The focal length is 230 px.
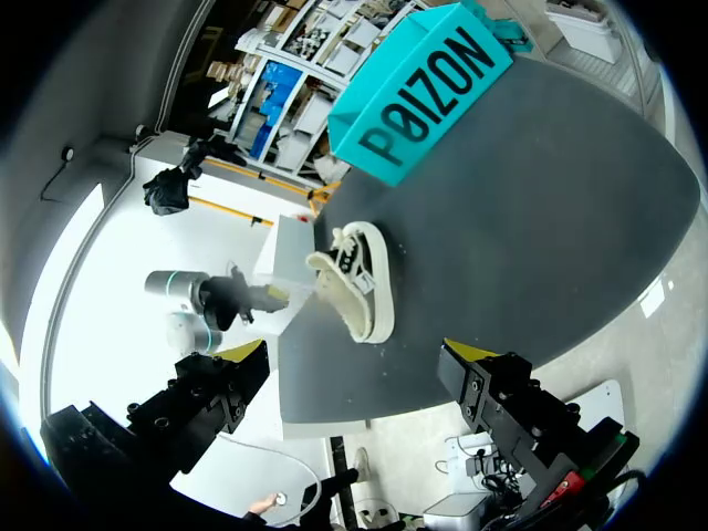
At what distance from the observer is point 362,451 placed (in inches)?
49.81

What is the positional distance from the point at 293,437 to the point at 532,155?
4.989 ft

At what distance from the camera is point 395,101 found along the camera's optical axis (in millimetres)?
325

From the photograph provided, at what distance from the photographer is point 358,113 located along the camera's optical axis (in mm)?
572

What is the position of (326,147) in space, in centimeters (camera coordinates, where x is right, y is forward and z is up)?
(-32.3, 243.6, 131.2)

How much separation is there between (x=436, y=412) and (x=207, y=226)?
2279 mm

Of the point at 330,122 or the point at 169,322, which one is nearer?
the point at 169,322

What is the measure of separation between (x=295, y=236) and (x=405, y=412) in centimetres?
64.5

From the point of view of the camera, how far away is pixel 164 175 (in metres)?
1.188

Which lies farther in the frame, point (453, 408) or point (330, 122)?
point (453, 408)

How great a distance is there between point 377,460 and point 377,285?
4.875 ft

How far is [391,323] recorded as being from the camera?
376 millimetres

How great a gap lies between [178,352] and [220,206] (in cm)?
148.1

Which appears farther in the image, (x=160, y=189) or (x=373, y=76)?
(x=160, y=189)

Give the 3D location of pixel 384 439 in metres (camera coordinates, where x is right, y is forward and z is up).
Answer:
(0.188, 1.172, -1.136)

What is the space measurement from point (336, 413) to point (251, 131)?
9.981ft

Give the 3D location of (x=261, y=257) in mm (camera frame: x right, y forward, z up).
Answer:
(-409, 967, 23)

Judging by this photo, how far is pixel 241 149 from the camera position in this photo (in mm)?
2231

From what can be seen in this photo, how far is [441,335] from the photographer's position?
29.3cm

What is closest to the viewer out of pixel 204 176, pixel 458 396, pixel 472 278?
pixel 458 396

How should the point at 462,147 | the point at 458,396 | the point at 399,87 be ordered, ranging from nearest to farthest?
the point at 458,396, the point at 399,87, the point at 462,147

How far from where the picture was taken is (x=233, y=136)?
2.074m

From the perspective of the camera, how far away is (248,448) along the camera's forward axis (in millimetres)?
1128
